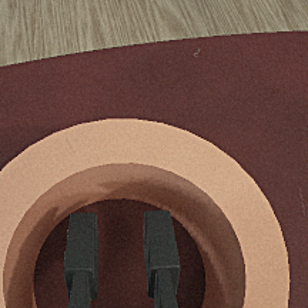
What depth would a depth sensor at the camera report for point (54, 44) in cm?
The camera sees point (54, 44) at a depth of 110.0 centimeters.
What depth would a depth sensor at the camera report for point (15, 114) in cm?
The camera sees point (15, 114) at a depth of 16.8 centimeters.
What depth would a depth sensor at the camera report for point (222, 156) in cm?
The camera sees point (222, 156) at a depth of 12.1 centimeters.
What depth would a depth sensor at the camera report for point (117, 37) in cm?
The camera sees point (117, 37) at a depth of 113.8 centimeters.
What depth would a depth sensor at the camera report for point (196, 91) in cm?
The camera sees point (196, 91) at a depth of 18.6 centimeters.
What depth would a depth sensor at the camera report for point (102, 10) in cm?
The camera sees point (102, 10) at a depth of 117.7 centimeters.
